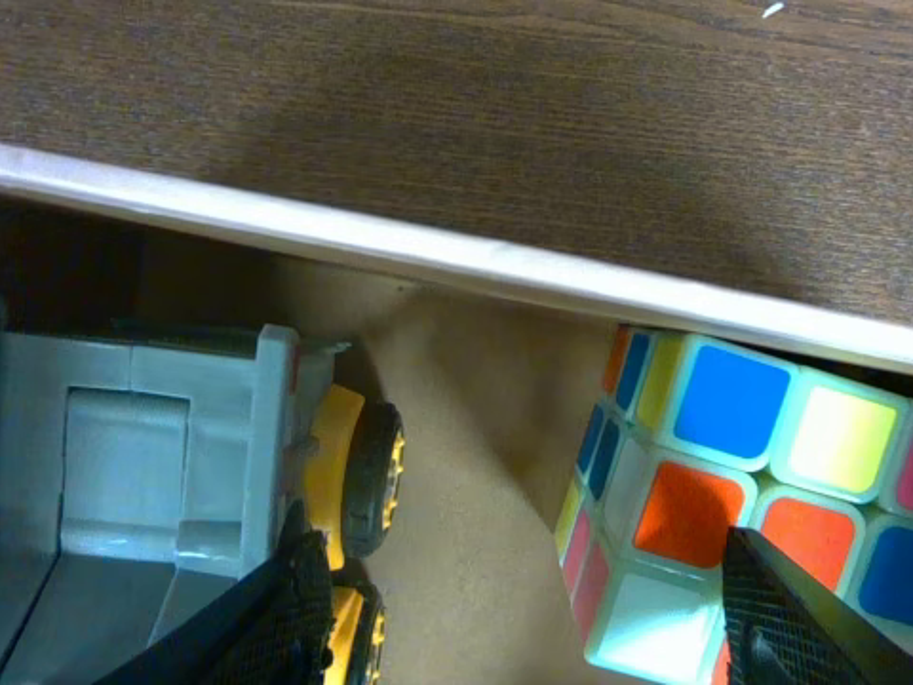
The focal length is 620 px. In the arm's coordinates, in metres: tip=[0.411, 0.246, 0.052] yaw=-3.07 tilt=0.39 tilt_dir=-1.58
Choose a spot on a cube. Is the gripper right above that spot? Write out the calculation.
Cube: pixel (771, 505)
Where the gripper would land: (500, 470)
Offset right in the picture: about 0.046 m
Offset up in the picture: about 0.007 m (measured in the arm's xy plane; from this camera angle, the point appears below the landing spot)
Picture right, in the arm's axes = (cos(yaw), sin(yaw)) = (cos(-3.07), sin(-3.07)) = (-0.997, -0.072)
Picture up, in the arm's axes = (-sin(yaw), cos(yaw)) = (0.072, -0.997)
Move = offset right * picture right + offset up * picture up = 0.046 * (-0.997, -0.072) + 0.007 * (0.072, -0.997) = (-0.045, -0.010) m
Target = tip + move = (0.411, 0.246) + (-0.045, -0.010) = (0.366, 0.236) m
Length of the move = sqrt((-0.045)^2 + (-0.010)^2) = 0.046 m
Lined up (within 0.02 m)? 0.046 >= 0.02, so no
